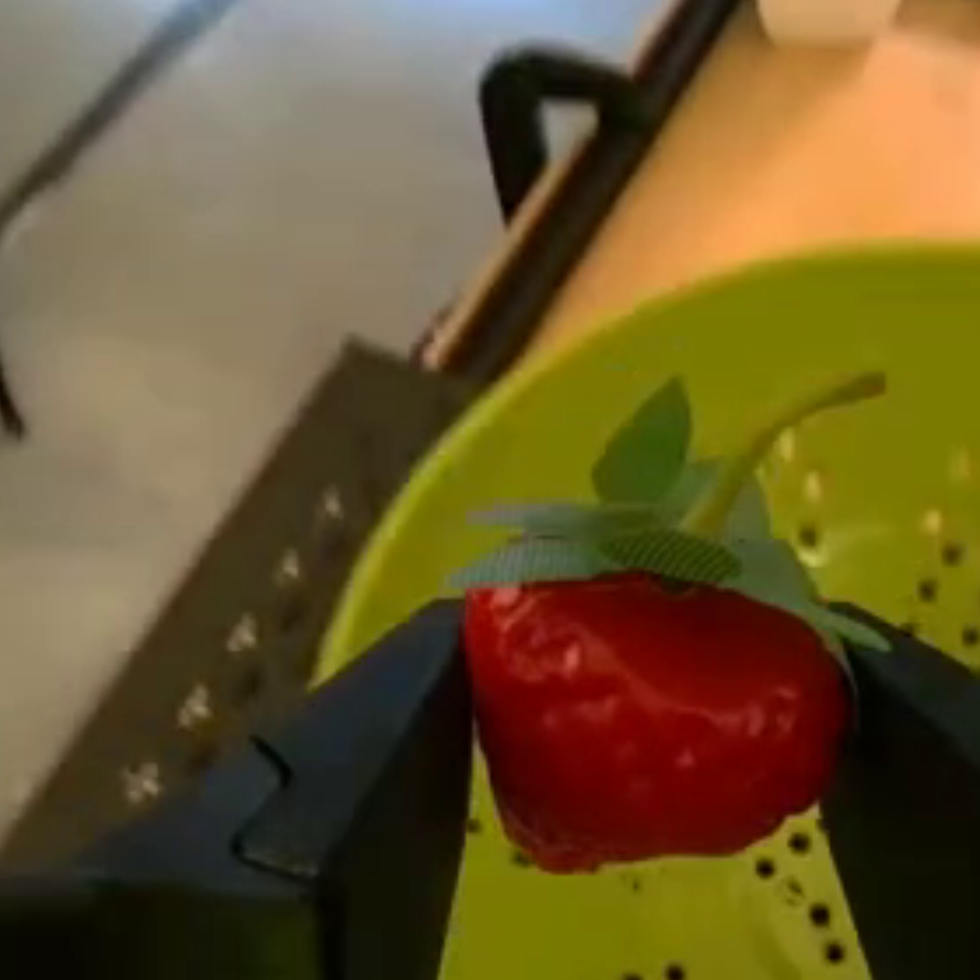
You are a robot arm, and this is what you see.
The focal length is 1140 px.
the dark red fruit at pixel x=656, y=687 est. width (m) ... 0.029
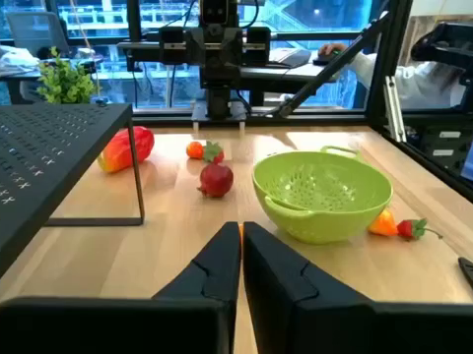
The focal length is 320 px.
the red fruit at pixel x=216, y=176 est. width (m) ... 0.046
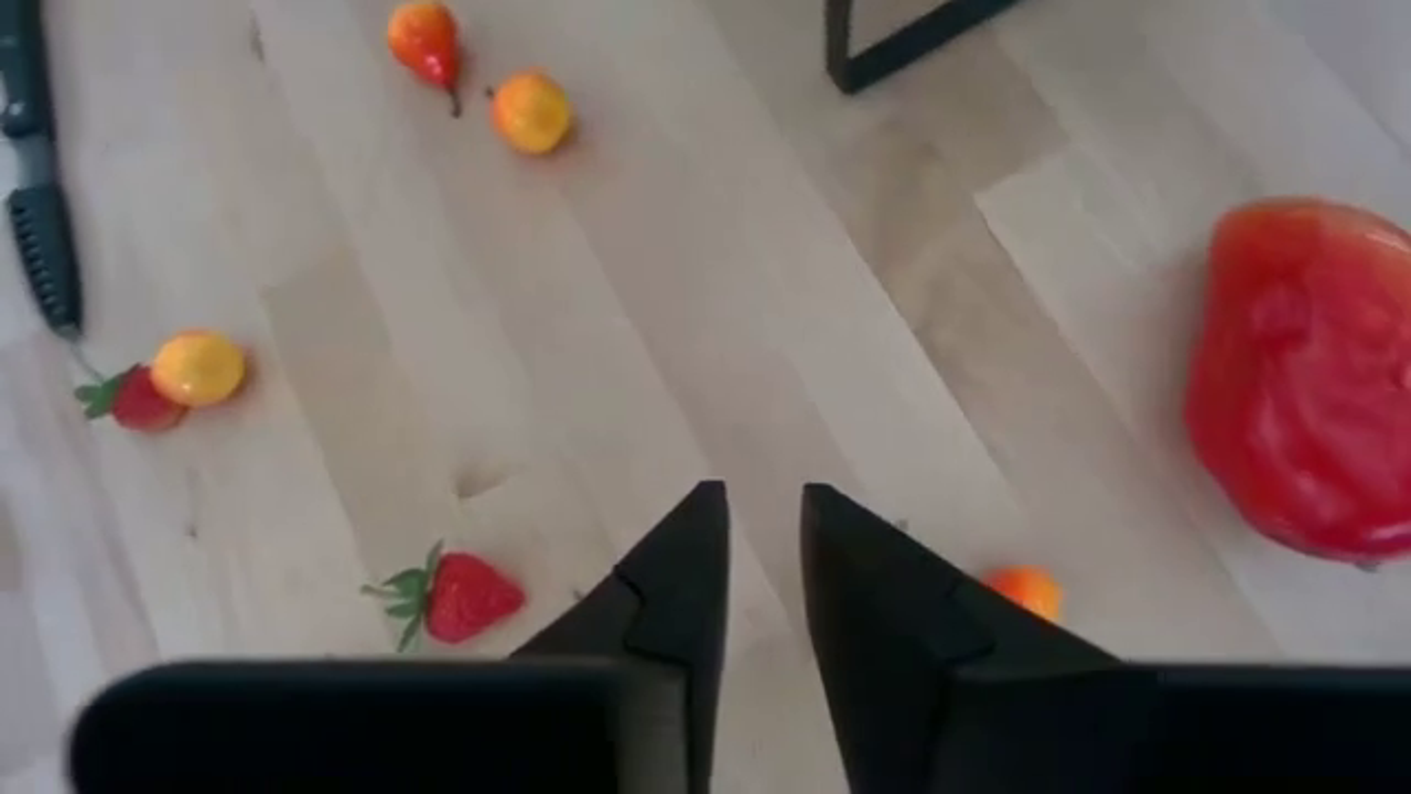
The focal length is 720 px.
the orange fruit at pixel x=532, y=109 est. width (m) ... 0.031
